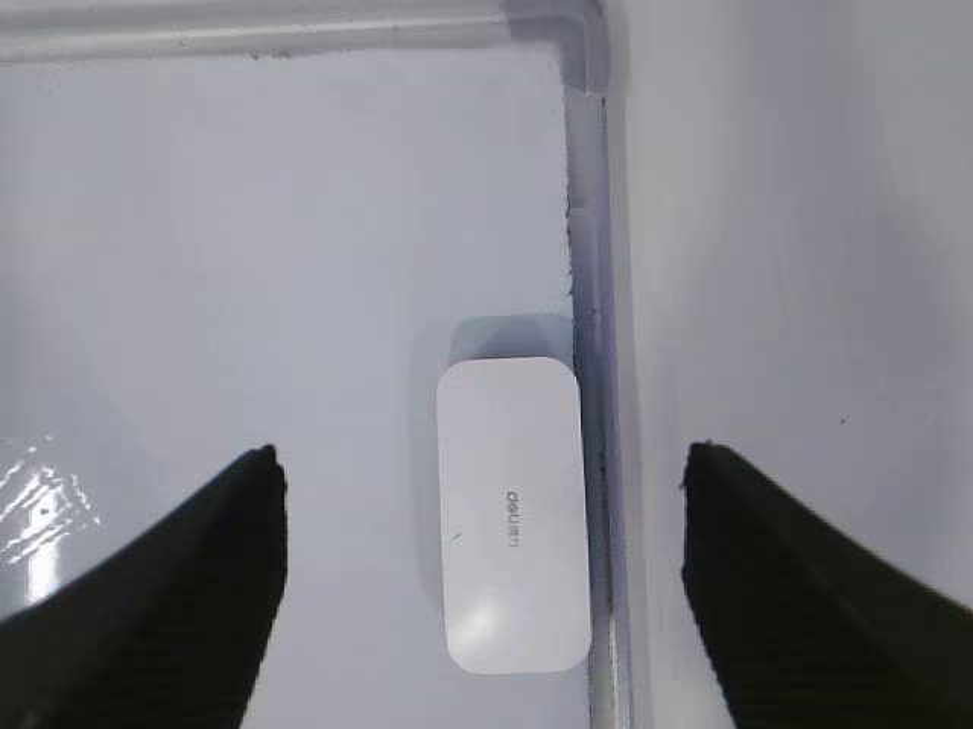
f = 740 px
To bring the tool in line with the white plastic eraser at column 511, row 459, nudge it right.
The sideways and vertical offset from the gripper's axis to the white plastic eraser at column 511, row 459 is 16 millimetres right and 117 millimetres down.
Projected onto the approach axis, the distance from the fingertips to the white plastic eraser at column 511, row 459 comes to 183 millimetres.
